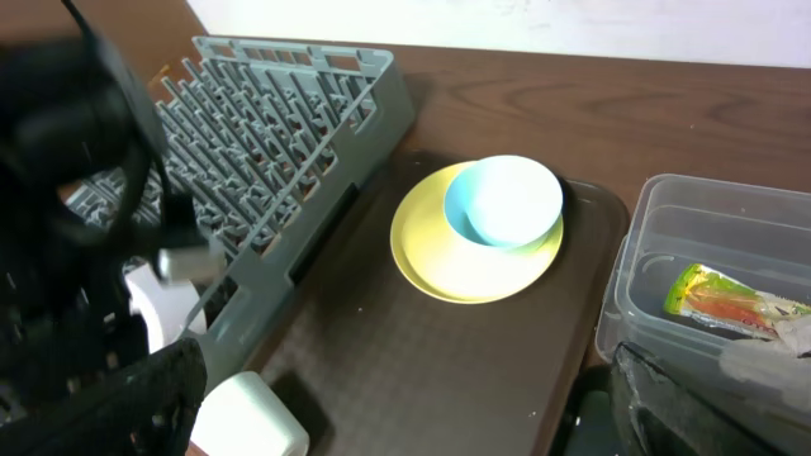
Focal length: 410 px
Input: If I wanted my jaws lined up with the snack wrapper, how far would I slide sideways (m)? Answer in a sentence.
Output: To line the gripper up with the snack wrapper, it needs to move 0.253 m right.
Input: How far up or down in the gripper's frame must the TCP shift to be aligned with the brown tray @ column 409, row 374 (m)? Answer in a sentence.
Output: In gripper coordinates, the vertical correction needed to align with the brown tray @ column 409, row 374 is 0.221 m down.
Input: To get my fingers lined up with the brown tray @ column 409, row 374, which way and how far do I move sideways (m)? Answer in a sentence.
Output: The horizontal offset in the image from the tool tip to the brown tray is 0.006 m right.
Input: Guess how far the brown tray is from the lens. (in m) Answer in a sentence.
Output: From where the picture was taken, the brown tray is about 0.392 m away.
